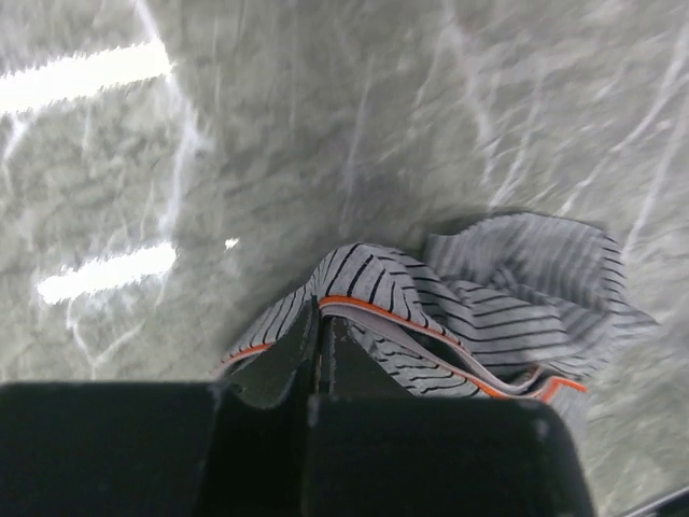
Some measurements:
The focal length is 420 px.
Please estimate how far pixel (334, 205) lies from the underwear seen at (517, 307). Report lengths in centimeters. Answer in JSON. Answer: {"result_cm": 10.8}
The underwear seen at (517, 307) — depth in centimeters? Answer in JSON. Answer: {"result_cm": 21.5}
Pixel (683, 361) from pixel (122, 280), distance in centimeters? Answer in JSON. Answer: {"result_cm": 39.6}
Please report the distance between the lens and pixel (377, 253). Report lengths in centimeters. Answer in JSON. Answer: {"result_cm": 19.4}
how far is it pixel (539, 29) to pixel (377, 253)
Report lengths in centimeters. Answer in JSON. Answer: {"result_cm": 12.0}
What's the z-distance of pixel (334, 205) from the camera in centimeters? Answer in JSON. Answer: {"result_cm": 18.9}
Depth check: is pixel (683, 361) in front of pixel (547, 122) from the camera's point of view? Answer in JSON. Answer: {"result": false}
